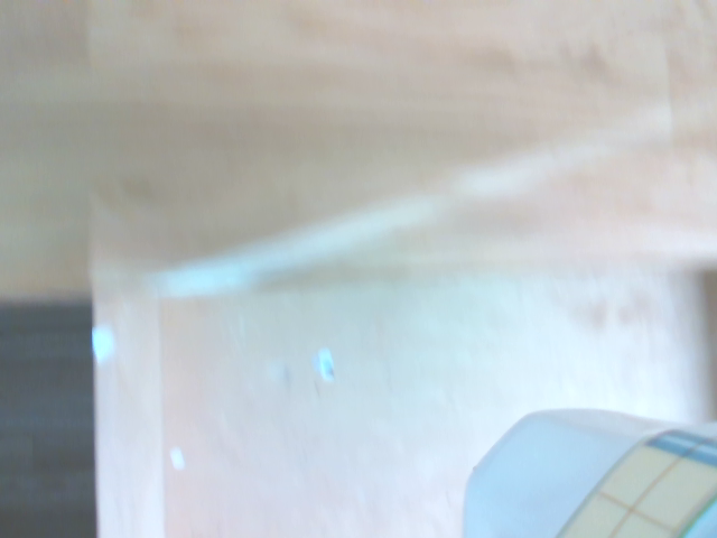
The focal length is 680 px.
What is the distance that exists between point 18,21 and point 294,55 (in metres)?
0.118

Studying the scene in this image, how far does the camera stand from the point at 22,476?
4.827 ft

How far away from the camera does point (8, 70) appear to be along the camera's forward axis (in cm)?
29.1

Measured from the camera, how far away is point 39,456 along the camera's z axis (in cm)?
147.0

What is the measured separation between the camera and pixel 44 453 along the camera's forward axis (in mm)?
1470

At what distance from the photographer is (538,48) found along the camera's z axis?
0.298 meters

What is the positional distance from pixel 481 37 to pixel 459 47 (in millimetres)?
10

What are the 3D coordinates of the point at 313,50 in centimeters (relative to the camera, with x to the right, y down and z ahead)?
(-2.1, -9.3, 29.8)

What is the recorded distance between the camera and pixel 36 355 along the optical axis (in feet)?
4.778

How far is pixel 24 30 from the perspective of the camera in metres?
0.293

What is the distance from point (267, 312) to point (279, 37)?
7.93 inches

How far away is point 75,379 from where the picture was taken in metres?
1.457

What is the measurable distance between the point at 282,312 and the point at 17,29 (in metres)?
0.226

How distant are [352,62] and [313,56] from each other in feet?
0.057

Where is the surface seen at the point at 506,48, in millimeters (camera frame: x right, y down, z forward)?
(64, -93, 298)

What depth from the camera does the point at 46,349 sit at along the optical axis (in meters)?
1.454

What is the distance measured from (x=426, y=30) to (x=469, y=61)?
0.023 meters

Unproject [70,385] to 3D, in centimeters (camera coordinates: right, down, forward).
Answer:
(-61.7, 26.0, 145.8)
